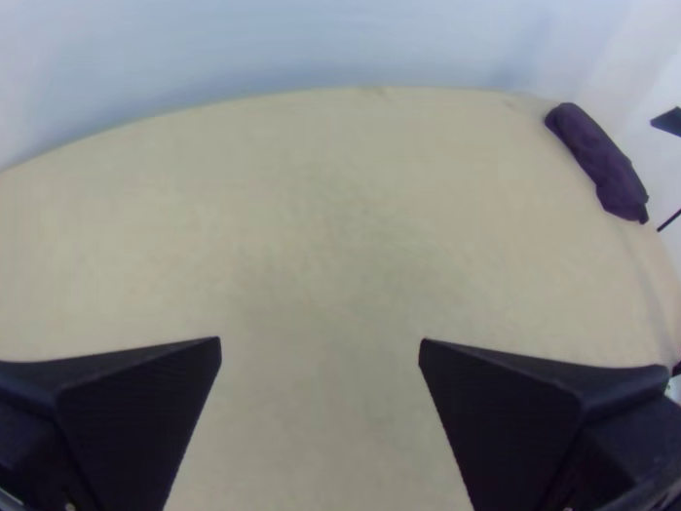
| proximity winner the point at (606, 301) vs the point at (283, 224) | The point at (283, 224). |
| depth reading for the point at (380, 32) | 43.3 centimeters. |
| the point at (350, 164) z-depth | 38.0 centimeters. |
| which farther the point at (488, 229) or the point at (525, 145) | The point at (525, 145). |
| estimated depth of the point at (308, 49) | 41.6 centimeters. |
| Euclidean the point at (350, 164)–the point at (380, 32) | 24.8 centimeters. |
